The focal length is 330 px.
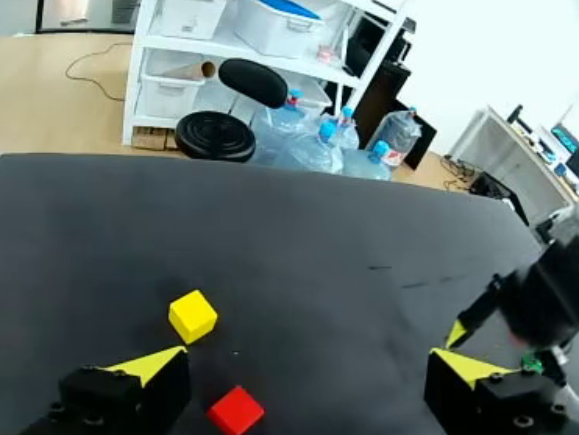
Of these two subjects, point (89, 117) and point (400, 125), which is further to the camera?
point (400, 125)

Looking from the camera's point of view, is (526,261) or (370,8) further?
(370,8)

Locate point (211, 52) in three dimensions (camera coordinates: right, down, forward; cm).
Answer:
(-34.2, -71.5, 126.4)

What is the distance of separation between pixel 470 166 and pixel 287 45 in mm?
2361

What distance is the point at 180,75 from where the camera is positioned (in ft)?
4.586

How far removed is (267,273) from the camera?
1.144 feet

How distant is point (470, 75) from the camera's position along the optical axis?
2110 millimetres

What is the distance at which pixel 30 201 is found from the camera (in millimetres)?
286

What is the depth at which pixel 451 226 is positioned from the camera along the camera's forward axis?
1.864 feet

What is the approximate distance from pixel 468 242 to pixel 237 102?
3.598 feet

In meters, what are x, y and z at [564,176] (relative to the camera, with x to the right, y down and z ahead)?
(2.120, -0.349, 1.878)

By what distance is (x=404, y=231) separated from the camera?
49.6cm

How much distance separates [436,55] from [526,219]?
1.607m

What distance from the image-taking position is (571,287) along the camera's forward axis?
0.601ft

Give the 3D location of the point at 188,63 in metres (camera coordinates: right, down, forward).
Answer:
(-0.516, -0.778, 1.469)

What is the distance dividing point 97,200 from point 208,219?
134mm

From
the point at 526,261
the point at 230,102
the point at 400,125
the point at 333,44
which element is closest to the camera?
the point at 526,261

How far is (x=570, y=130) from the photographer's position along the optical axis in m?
2.270

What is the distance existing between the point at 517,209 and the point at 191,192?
289.0 cm

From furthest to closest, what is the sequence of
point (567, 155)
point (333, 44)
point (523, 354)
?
point (567, 155)
point (333, 44)
point (523, 354)

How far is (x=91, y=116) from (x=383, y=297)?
1.840m

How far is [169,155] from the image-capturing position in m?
1.508

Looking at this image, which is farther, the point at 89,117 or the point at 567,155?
the point at 567,155
